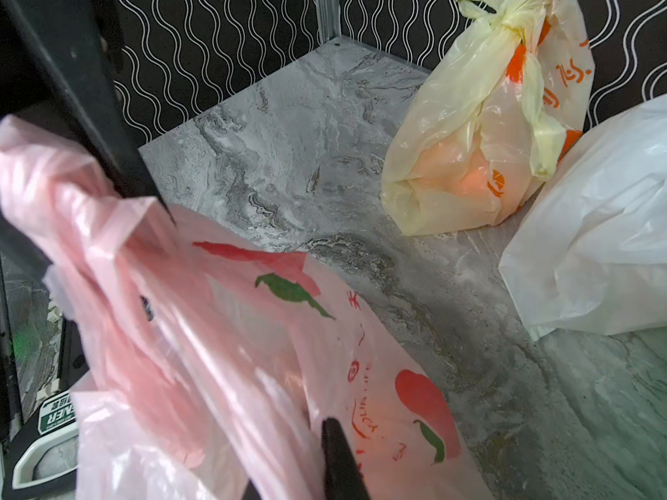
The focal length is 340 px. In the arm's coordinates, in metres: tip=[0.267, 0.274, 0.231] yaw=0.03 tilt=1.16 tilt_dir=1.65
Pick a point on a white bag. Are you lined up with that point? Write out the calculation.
White bag: pixel (666, 226)
Where the gripper would land if it went straight down: (309, 441)
Error right in the image ≈ 0.227 m
Error up in the image ≈ 0.133 m
Image right, in the arm's axes = (cos(yaw), sin(yaw)) = (cos(0.03), sin(0.03)) = (1.000, 0.030)
Image up, in the arm's axes = (-sin(yaw), cos(yaw)) = (-0.030, 1.000)
Move = error right × image right + error up × image up = 0.227 × (1.000, 0.030) + 0.133 × (-0.030, 1.000) = (0.223, 0.140) m
New position = tip + move = (0.267, 0.274) + (0.223, 0.140) = (0.490, 0.414) m
Length of the move = √(0.223² + 0.140²) = 0.263 m
Lined up (within 0.02 m)? 0.263 ≥ 0.02, so no
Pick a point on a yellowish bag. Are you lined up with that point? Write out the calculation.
Yellowish bag: pixel (493, 122)
Where the gripper would land if it went straight down: (309, 441)
Error right in the image ≈ 0.161 m
Error up in the image ≈ 0.265 m
Image right, in the arm's axes = (cos(yaw), sin(yaw)) = (cos(0.03), sin(0.03)) = (1.000, 0.030)
Image up, in the arm's axes = (-sin(yaw), cos(yaw)) = (-0.030, 1.000)
Move = error right × image right + error up × image up = 0.161 × (1.000, 0.030) + 0.265 × (-0.030, 1.000) = (0.153, 0.270) m
New position = tip + move = (0.267, 0.274) + (0.153, 0.270) = (0.420, 0.544) m
Length of the move = √(0.153² + 0.270²) = 0.310 m
Lined up (within 0.02 m)? 0.310 ≥ 0.02, so no
